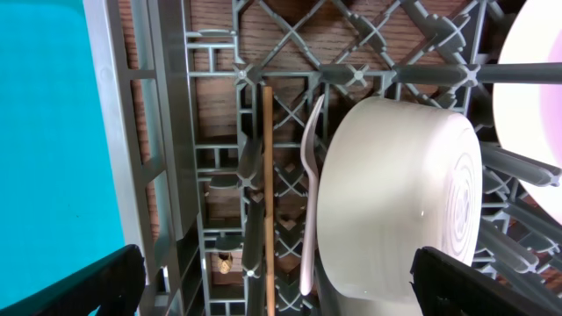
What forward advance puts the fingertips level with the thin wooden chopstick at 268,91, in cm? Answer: 12.5
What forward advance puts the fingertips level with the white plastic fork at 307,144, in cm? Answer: 11.1
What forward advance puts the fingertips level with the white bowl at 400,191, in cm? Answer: 3.0
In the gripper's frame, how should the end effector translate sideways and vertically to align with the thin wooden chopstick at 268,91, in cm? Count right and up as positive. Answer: -0.8, 3.0
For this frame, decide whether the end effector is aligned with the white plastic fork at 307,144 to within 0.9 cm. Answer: Nope
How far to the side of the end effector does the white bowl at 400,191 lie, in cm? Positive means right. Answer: 5.1
